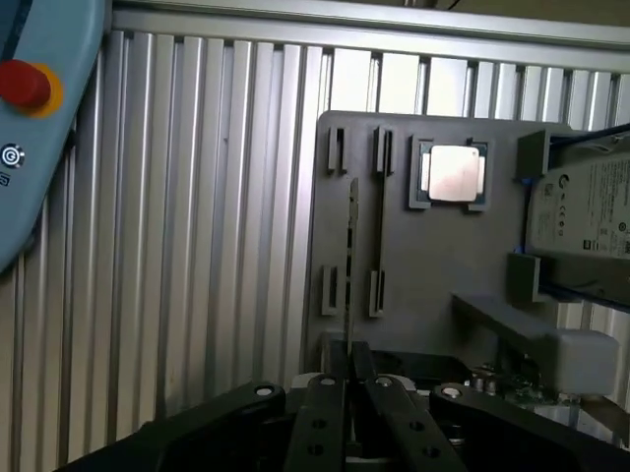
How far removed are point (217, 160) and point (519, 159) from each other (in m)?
0.242

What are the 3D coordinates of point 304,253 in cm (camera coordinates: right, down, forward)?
(-0.8, 1.0, 31.9)

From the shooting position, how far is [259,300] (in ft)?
1.051

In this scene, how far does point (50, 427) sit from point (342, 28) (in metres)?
0.409

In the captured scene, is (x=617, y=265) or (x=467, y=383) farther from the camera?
(x=467, y=383)

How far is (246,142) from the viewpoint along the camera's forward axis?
0.316 metres

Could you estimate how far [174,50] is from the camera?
1.022ft

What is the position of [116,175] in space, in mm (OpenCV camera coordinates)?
(-161, -53, 313)

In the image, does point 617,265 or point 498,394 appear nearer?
point 617,265

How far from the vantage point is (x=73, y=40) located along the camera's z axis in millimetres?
263

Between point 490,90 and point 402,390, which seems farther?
point 490,90

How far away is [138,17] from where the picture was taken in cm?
30.6

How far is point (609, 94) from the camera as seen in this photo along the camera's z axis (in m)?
0.323

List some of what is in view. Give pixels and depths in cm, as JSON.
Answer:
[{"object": "drive", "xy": [585, 221], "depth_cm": 24.5}, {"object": "gray fixture plate", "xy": [443, 265], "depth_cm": 31.4}, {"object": "ribbed table", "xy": [197, 246], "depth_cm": 31.7}]

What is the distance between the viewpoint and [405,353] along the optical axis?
295mm

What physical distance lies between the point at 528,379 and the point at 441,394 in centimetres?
21.9

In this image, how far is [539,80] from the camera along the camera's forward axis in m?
0.317

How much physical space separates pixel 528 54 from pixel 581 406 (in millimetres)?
268
